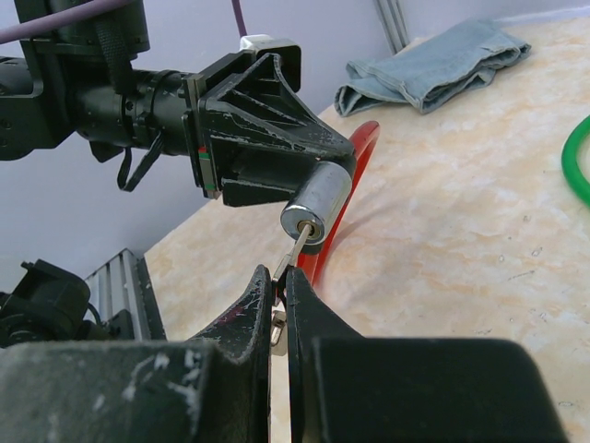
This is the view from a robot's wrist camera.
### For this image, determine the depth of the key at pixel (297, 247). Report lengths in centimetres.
15.9

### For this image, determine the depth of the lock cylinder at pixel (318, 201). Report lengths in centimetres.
17.2

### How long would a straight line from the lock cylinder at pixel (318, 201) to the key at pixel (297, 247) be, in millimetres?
27

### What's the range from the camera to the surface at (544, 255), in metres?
0.276

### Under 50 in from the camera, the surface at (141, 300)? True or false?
true

